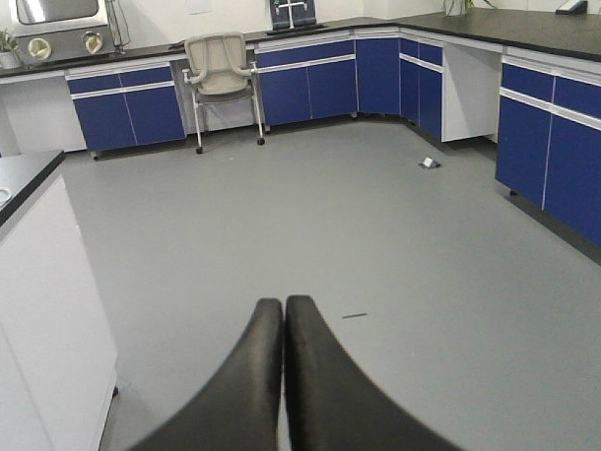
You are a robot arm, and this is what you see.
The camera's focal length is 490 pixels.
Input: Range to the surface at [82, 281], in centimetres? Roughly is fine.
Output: About 135 cm from the camera.
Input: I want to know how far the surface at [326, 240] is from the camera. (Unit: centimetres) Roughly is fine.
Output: I'd estimate 228 cm.
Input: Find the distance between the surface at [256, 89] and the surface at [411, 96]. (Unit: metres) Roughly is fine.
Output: Straight line: 1.20 m.
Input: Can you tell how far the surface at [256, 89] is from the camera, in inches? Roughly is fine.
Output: Looks like 151 in.
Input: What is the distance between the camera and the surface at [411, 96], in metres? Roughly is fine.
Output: It's roughly 3.52 m from the lens.
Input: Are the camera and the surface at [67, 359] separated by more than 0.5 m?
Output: yes
